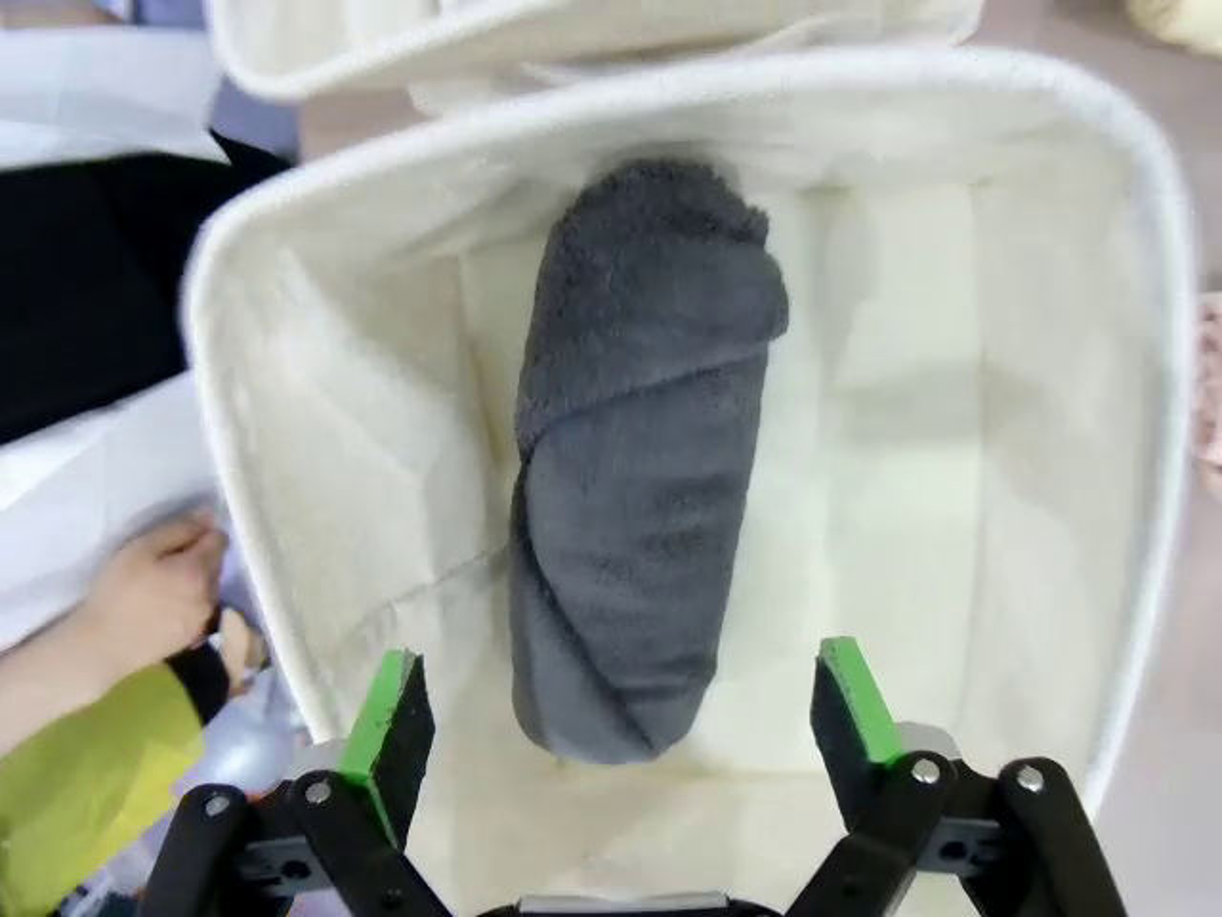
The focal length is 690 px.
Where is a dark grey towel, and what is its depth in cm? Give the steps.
Pixel: (640, 461)
Endpoints: (519, 440), (748, 480)
Size in the image = sqrt((748 - 519)**2 + (480 - 440)**2) = 232 px
Real size ~ 7.2 cm
Depth = focal length * real size / size in the image = 690 * 7.2 / 232 = 21.4 cm
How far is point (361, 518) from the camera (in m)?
0.209
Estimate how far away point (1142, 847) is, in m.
0.270
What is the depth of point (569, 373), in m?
0.193
